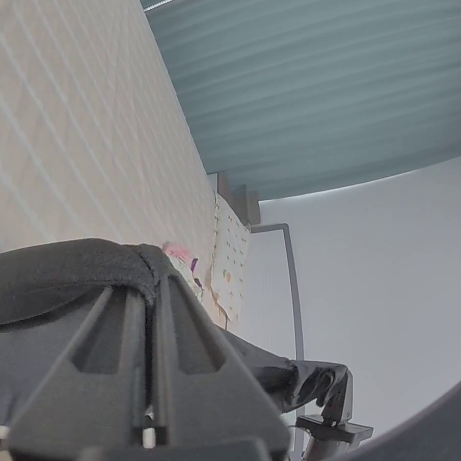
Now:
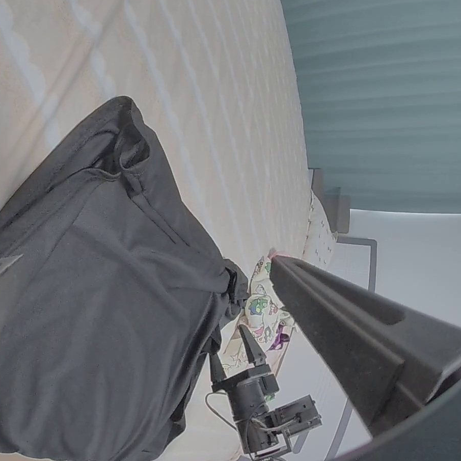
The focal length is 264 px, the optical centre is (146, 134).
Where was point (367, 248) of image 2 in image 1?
[279, 232]
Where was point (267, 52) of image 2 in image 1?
[132, 76]
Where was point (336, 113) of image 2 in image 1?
[226, 119]
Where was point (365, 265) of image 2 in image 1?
[281, 247]
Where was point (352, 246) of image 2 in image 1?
[265, 233]
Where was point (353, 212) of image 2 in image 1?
[262, 203]
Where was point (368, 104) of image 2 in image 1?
[252, 106]
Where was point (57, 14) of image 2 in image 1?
out of view
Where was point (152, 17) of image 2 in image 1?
out of view
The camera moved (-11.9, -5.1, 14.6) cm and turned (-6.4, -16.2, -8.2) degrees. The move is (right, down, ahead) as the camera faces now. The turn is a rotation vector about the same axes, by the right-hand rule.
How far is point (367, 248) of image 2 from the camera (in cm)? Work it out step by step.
In image 1: (279, 232)
Lens distortion: too large to triangulate
Estimated depth ≈ 131.8 cm
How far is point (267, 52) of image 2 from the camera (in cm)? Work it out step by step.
In image 1: (132, 76)
Lens distortion: too large to triangulate
Estimated depth ≈ 73.6 cm
